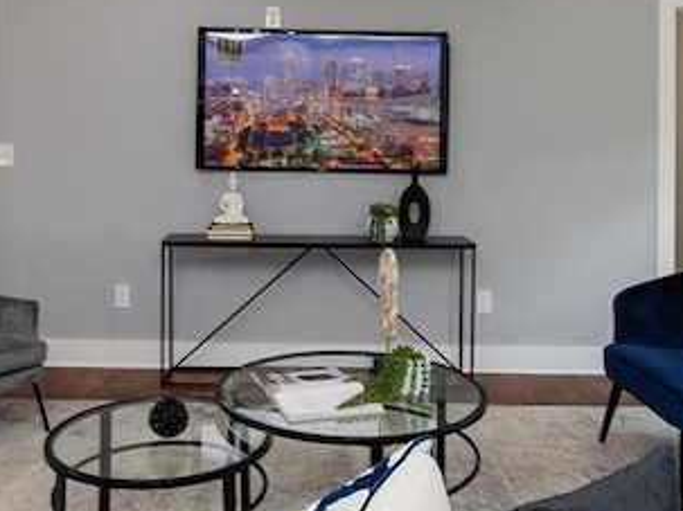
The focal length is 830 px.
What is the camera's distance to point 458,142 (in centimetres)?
453

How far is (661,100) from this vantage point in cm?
460

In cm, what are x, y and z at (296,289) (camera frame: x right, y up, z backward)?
(-26, -18, -452)

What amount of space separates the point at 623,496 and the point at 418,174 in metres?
3.39

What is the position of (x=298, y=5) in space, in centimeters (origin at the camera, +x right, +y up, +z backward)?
(-23, 135, -435)

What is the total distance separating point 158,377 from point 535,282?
2084 mm

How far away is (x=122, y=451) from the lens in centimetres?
231

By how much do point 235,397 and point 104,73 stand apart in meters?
2.39

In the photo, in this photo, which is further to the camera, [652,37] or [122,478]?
[652,37]

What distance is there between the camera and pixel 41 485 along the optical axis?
2885 millimetres

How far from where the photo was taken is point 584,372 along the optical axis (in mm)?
4706

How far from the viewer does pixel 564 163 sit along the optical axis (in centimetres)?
460

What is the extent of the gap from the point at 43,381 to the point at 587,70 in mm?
3304

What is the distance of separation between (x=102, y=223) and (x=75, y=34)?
1035mm

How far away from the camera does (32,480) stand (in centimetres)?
292

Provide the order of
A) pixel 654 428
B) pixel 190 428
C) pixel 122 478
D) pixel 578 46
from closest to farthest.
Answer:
pixel 122 478, pixel 190 428, pixel 654 428, pixel 578 46

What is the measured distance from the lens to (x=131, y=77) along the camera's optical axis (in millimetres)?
4301

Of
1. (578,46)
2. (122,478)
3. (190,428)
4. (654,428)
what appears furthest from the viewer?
(578,46)

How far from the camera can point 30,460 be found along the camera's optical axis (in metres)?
3.10

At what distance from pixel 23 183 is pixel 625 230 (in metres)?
3.27

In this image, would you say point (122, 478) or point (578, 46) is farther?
point (578, 46)

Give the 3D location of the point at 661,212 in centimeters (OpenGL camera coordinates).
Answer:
(170, 24, -466)

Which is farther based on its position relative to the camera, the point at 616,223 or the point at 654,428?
the point at 616,223
